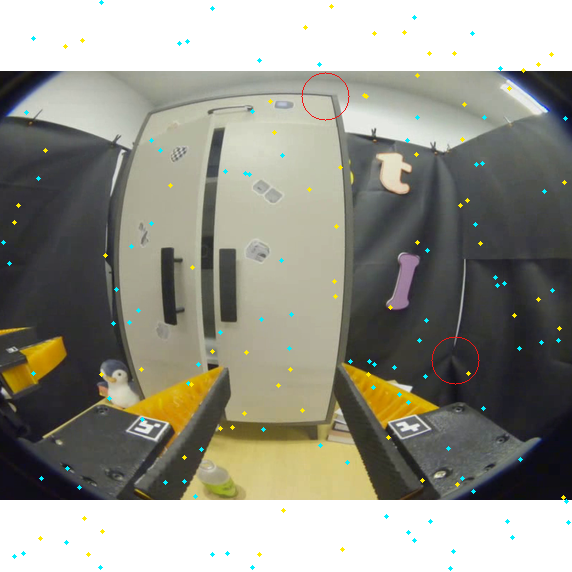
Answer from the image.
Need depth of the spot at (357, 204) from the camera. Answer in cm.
94.5 cm

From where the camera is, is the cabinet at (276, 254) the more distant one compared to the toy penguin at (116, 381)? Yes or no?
no

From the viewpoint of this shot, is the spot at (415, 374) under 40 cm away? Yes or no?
no

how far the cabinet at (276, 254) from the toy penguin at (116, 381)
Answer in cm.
70.5 cm

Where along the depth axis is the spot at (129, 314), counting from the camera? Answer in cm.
41.6 cm

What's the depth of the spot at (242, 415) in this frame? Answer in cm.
46.3 cm

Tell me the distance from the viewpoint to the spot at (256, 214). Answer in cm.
39.4 cm

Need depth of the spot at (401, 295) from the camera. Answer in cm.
96.5 cm

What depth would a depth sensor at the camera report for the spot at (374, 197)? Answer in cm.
93.4 cm

